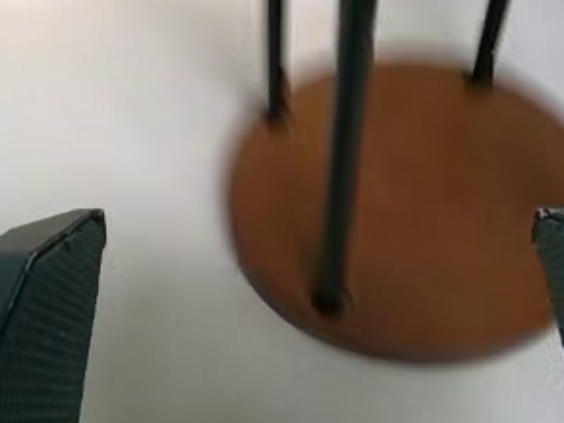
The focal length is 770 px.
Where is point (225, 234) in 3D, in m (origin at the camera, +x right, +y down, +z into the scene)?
(-0.017, 0.007, 0.222)

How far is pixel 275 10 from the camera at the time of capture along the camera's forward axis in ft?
0.666

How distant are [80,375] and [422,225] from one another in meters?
0.134

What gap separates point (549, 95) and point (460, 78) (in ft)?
0.103

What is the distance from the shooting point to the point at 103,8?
0.280 metres

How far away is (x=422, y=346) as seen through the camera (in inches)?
7.29

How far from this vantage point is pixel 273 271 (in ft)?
0.661

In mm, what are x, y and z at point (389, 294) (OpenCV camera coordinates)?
(27, 21, 196)

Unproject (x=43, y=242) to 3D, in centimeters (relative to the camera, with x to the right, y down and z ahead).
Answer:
(-2.6, 0.3, 8.4)

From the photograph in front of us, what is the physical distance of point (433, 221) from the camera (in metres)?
0.210

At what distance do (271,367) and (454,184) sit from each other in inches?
2.89

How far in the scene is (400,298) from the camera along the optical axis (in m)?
0.195

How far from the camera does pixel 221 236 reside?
22.1 cm

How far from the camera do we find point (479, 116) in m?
0.234

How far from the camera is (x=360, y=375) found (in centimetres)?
19.4
